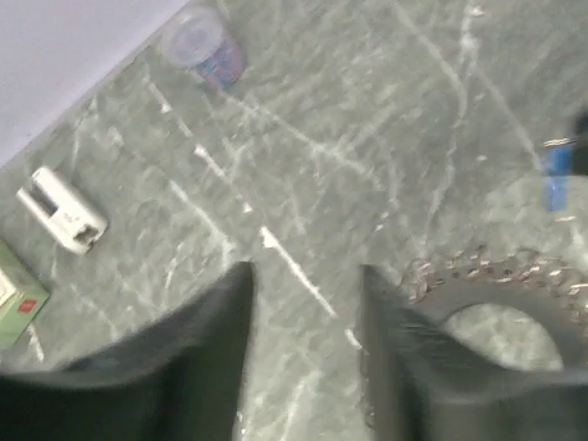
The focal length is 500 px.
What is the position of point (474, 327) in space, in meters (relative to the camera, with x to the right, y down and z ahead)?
(0.122, 0.072, 0.330)

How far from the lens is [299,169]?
1.400 ft

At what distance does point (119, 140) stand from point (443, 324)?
1.199 feet

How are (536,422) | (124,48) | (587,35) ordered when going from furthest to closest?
(124,48) → (587,35) → (536,422)

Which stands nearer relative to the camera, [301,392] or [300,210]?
[301,392]

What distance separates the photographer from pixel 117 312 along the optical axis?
444 mm

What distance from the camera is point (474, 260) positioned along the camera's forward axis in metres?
0.34

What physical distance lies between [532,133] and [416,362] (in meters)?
0.34

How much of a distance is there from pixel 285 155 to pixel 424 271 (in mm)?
159

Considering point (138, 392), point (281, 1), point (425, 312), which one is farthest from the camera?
point (281, 1)

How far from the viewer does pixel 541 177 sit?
1.141 feet

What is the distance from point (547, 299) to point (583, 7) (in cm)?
24.1

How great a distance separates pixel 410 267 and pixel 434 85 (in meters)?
0.16

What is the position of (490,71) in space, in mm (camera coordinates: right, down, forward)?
(158, -120, 392)

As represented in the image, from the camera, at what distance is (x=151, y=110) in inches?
20.36

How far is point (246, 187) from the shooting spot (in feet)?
1.44

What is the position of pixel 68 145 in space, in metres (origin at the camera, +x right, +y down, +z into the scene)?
(-0.238, -0.079, 0.544)

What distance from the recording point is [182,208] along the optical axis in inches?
18.02

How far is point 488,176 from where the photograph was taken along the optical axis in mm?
362

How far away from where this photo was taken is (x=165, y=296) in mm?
431

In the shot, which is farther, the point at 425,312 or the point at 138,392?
the point at 425,312

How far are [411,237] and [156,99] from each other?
305mm

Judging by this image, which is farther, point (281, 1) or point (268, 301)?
point (281, 1)
